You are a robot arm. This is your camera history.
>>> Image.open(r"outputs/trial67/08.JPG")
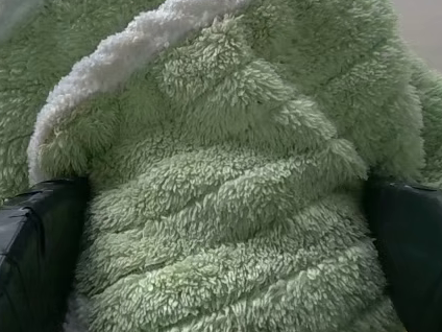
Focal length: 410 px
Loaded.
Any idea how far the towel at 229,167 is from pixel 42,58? 5.2 centimeters
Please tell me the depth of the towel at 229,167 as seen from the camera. 8.4 centimeters
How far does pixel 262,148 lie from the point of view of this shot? 8.7 centimeters
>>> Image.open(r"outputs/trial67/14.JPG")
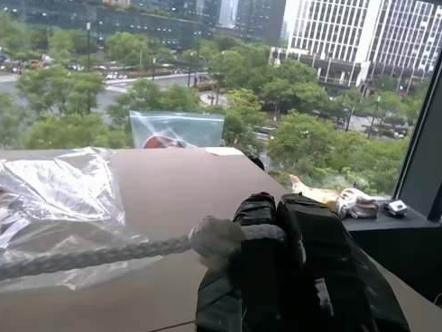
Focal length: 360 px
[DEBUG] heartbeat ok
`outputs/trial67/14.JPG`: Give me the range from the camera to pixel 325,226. 7.3 centimeters
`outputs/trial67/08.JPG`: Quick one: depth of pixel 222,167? 8.4 centimeters
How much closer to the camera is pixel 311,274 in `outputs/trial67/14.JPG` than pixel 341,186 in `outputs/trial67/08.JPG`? 2.8 centimeters
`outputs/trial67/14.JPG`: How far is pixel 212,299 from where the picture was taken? 6.3 centimeters
